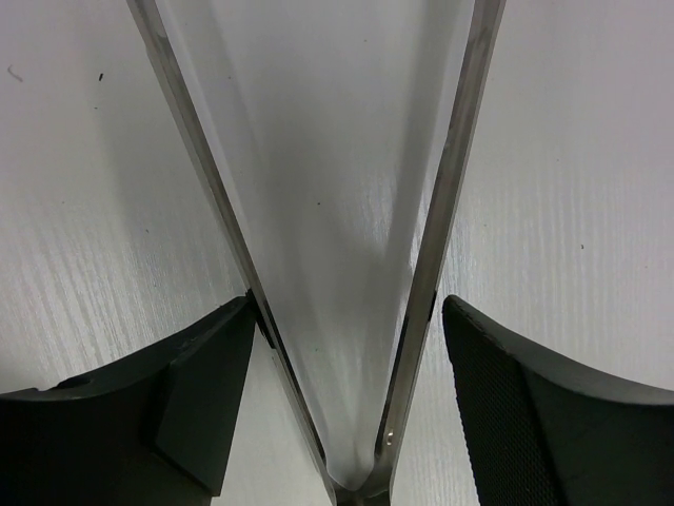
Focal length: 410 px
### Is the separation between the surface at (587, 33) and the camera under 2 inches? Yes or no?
No

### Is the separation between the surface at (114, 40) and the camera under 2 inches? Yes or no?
No

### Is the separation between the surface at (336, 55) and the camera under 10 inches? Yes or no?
Yes

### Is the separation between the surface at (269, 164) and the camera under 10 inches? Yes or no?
Yes

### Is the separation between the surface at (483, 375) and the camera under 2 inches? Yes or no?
No

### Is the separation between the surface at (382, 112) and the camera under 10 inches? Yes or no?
Yes

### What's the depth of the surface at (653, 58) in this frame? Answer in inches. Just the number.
6.3

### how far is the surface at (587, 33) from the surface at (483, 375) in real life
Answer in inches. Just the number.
5.4

